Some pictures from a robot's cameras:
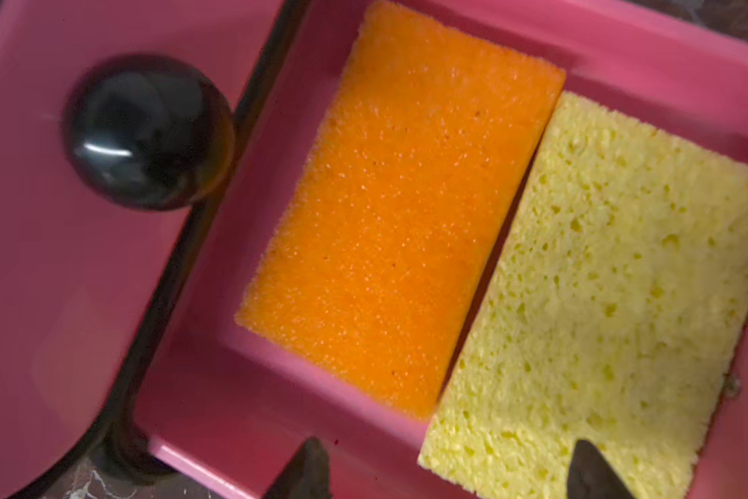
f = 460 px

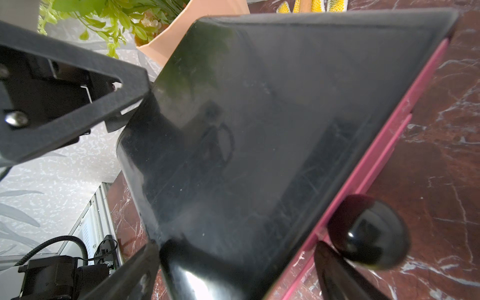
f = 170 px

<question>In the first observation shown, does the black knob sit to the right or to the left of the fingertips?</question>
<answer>left</answer>
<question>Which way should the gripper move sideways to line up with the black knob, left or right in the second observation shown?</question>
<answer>right</answer>
